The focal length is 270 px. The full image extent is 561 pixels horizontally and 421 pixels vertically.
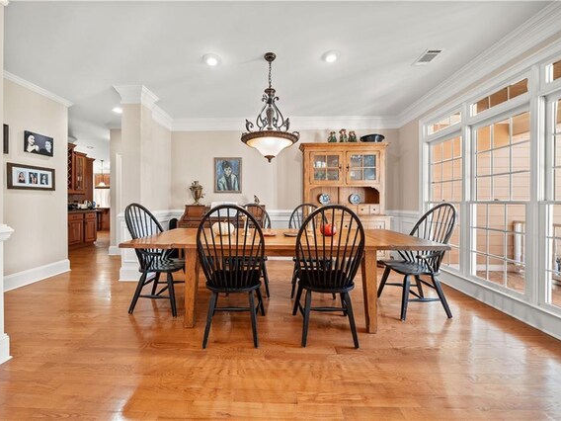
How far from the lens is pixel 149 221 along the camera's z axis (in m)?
3.64

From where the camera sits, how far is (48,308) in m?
2.47

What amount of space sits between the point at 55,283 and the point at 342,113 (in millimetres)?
4789

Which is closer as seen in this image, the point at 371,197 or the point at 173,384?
the point at 173,384

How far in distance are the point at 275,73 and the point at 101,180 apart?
32.6 ft

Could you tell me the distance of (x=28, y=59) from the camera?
8.79ft

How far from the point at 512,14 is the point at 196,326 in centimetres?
362

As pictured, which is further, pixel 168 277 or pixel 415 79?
pixel 415 79

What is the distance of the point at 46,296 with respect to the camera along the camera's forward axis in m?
2.77

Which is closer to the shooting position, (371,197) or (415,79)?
(415,79)

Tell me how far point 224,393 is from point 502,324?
2361 millimetres

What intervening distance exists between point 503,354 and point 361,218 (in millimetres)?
2564

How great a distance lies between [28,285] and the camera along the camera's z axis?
3.16 metres

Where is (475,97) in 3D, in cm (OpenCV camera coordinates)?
(214, -125, 302)

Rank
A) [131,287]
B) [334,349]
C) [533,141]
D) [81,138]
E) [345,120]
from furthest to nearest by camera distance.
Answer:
[81,138] > [345,120] > [131,287] > [533,141] > [334,349]

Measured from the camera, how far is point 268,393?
1.44 metres

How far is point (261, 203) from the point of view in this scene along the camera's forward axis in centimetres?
477

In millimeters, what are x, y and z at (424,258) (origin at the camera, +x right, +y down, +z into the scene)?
(1306, 437, 2487)

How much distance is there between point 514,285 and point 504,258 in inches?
30.0

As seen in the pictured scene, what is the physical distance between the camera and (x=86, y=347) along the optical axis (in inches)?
72.2

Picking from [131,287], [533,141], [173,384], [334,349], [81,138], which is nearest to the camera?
[173,384]

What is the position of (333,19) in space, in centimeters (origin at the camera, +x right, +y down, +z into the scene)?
(43, -157, 219)

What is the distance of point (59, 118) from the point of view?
146 inches
